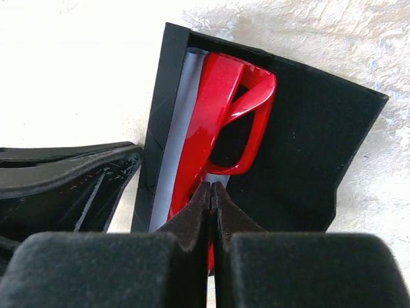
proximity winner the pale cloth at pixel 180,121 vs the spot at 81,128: pale cloth at pixel 180,121
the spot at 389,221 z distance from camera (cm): 14.1
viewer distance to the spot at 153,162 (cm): 14.8
